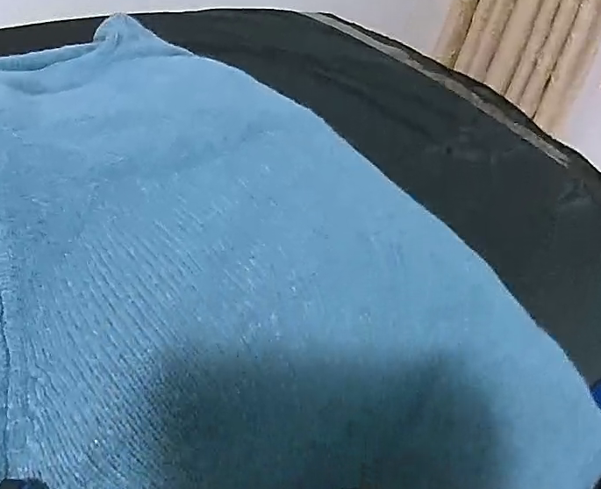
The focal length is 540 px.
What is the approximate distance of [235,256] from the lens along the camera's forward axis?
5.96 inches

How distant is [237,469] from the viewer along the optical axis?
114 mm

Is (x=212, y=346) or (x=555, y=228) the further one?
(x=555, y=228)

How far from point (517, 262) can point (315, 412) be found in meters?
0.245

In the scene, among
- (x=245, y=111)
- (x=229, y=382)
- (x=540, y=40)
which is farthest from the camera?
(x=540, y=40)

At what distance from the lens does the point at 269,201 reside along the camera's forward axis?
17.3 cm

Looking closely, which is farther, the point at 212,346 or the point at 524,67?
the point at 524,67

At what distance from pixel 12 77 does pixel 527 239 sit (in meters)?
0.332

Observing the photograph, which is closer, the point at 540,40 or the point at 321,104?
the point at 321,104

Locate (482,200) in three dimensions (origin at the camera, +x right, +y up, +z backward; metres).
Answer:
(0.135, 0.036, -0.387)

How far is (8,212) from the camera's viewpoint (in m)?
0.131

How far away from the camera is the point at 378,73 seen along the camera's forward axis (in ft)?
1.848

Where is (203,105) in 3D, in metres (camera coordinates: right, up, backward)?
(-0.035, 0.054, -0.203)

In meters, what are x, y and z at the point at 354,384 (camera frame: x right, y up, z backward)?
(0.015, -0.037, -0.141)

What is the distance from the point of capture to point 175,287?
5.36 inches

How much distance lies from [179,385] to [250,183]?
0.079 metres

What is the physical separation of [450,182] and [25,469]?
355mm

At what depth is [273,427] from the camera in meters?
0.124

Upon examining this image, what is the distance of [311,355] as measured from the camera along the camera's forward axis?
0.458ft

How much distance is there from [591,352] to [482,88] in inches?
18.79

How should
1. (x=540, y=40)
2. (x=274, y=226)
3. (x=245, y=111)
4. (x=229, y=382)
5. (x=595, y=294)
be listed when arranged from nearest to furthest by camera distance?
(x=229, y=382), (x=274, y=226), (x=245, y=111), (x=595, y=294), (x=540, y=40)

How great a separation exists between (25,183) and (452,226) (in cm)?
26.2

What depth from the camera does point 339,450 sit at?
5.09 inches
